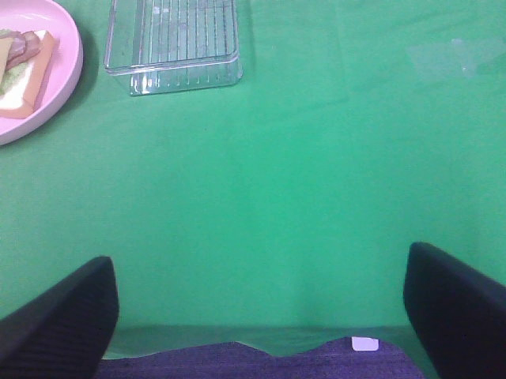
Q1. The bread slice seen at (18, 100) vs the green cloth seen at (257, 208), closer to tool tip?
A1. green cloth

